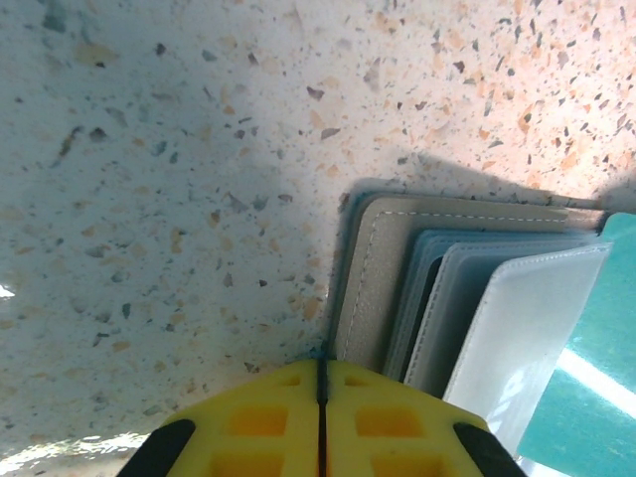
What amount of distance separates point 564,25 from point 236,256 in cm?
8.5

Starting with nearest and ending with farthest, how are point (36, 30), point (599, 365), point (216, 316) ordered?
point (36, 30) < point (216, 316) < point (599, 365)

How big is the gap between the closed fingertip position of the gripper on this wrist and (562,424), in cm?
8.1

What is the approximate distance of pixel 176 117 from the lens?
0.205ft

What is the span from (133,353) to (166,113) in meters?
0.05

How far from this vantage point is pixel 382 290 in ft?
0.28

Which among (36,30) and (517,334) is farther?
(517,334)

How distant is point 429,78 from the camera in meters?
0.07

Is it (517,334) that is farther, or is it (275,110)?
(517,334)

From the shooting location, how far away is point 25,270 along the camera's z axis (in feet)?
0.21

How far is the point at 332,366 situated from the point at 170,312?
35mm

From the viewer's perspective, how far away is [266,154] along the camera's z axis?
70mm

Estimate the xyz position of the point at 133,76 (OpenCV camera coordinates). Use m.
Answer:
(-0.028, -0.025, 0.058)

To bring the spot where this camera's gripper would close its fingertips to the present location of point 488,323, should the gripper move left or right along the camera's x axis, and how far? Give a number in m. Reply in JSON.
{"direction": "right", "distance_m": 0.035}

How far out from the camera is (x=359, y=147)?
0.248ft

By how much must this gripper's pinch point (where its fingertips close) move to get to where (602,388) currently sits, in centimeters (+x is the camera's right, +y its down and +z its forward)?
(8.2, 1.0, 1.9)

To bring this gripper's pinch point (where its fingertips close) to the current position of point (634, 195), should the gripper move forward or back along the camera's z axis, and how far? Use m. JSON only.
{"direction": "forward", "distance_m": 0.019}

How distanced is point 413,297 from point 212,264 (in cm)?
4.3

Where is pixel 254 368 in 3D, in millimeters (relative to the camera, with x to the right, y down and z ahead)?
(-14, 29, 86)

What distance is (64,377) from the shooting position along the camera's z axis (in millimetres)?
71

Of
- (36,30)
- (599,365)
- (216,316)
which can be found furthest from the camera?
(599,365)

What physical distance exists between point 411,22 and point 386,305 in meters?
0.06

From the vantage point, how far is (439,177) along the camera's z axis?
3.35 inches

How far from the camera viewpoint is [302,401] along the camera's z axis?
68 millimetres

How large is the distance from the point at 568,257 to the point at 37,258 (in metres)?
0.11

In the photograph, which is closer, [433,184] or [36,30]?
[36,30]

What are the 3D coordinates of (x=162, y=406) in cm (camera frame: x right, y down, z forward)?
(-3.3, 3.6, 8.1)
